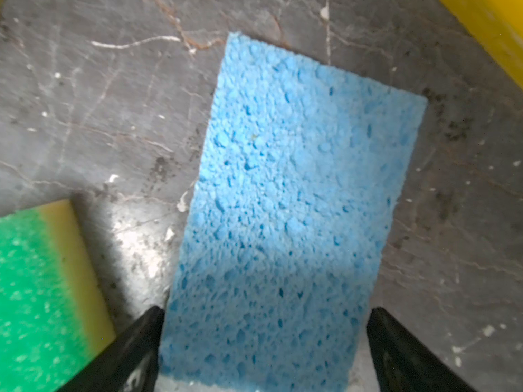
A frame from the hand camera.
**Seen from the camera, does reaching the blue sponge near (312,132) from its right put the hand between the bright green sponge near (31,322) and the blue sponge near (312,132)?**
no

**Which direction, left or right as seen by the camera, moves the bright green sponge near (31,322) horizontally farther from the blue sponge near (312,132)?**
left

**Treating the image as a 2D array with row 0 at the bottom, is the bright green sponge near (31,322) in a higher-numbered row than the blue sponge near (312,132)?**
no

